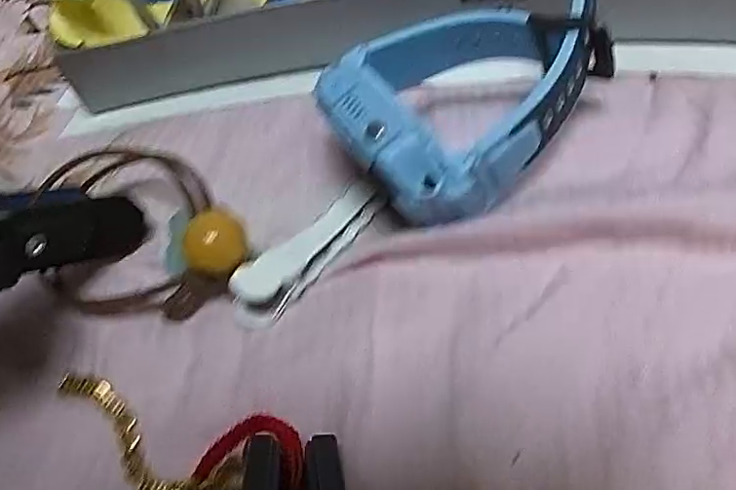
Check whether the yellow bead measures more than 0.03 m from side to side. no
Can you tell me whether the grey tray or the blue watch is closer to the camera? blue watch
